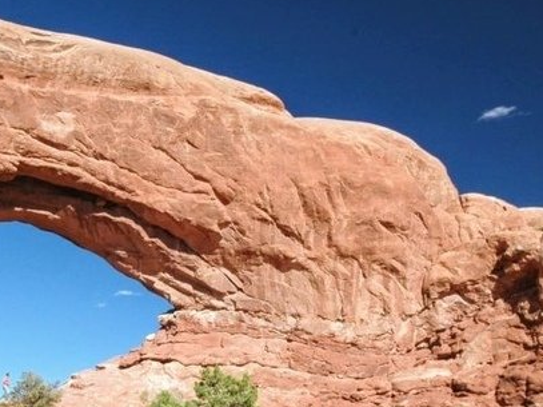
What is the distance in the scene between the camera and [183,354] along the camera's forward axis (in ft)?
58.6

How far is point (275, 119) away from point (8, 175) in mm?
7717

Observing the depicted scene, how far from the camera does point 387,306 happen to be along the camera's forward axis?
63.6 feet

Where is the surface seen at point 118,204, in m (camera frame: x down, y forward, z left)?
(0.03, 18.42, 4.45)

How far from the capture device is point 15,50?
16925mm

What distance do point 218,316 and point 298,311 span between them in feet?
7.47

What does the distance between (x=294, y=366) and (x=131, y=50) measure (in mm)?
10062

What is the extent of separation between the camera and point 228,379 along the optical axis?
387 inches

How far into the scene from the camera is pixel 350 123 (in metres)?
20.6

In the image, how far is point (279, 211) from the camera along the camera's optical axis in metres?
19.0

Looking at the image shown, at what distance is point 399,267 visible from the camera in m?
19.5

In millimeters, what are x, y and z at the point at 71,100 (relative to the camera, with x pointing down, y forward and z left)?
(-2812, 17310, 5464)

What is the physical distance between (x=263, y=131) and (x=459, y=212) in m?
6.12

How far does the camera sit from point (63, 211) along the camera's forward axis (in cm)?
1810

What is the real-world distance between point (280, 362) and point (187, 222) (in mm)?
4680

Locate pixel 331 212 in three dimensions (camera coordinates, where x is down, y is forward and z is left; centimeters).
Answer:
(30, 1926, -156)

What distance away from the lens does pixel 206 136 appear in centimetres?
1864

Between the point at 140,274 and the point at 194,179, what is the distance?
3433mm
